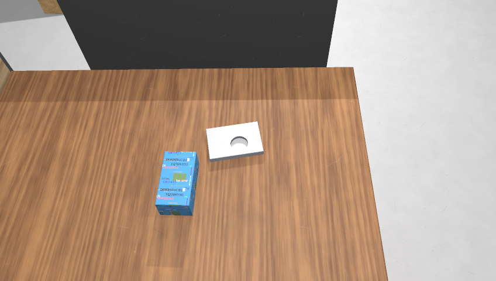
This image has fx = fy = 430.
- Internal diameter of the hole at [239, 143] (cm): 3.3 cm
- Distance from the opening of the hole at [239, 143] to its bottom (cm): 0.6 cm
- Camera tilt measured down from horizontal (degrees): 56 degrees
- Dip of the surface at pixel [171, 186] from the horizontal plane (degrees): 0 degrees
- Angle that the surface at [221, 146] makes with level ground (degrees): 0 degrees
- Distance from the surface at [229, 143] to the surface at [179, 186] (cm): 13.6 cm
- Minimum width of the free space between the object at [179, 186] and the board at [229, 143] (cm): 2.0 cm
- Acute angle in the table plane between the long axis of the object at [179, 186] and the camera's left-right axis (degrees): 87 degrees
